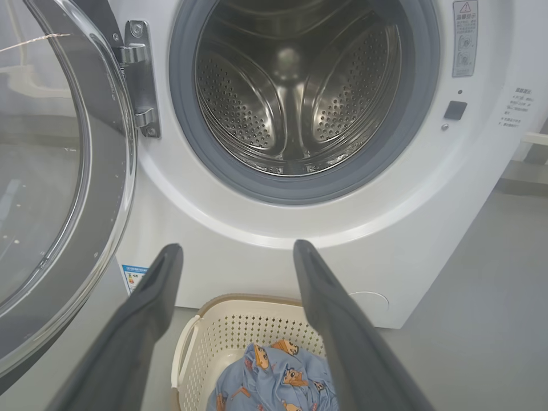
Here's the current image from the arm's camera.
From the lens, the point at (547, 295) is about 31 inches away.
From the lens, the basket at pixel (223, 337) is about 20 inches away.
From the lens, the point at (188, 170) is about 16 inches away.
